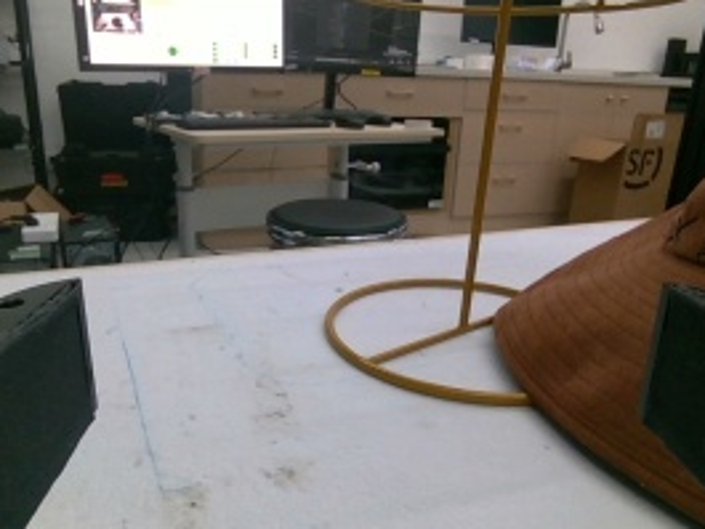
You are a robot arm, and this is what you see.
As for the point at x=597, y=160 and the point at x=214, y=450, the farther away is the point at x=597, y=160.
Of the point at x=701, y=354 and the point at x=240, y=187, the camera is closer to the point at x=701, y=354.
The distance between the lens and the point at x=131, y=27 is 1.56 meters.
Relative to the camera, the point at x=605, y=434 sits at a depth of 0.24 meters.
The straight-line distance between the point at x=131, y=27 and the point at x=605, y=434 is 1.67 meters.
Along the camera's viewing axis, the point at x=530, y=41 is 3.40 meters out.
